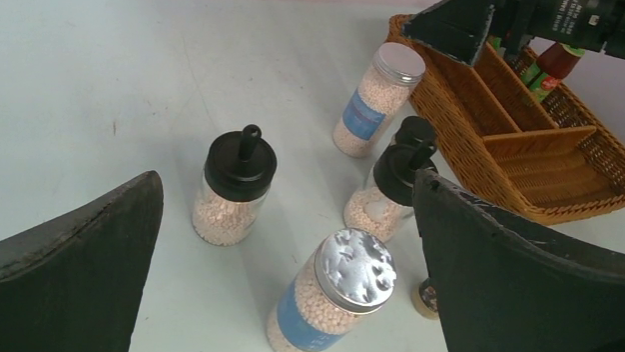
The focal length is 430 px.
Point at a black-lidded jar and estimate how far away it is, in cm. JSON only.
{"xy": [241, 164], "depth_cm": 36.6}
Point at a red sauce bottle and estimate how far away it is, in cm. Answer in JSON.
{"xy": [552, 67], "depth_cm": 67.8}
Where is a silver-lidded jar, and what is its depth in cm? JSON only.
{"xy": [340, 287], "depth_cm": 28.3}
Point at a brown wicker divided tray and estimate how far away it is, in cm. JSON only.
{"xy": [534, 156], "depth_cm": 66.6}
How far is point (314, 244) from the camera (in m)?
0.466
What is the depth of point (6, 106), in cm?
46.6
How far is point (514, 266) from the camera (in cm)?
8.2
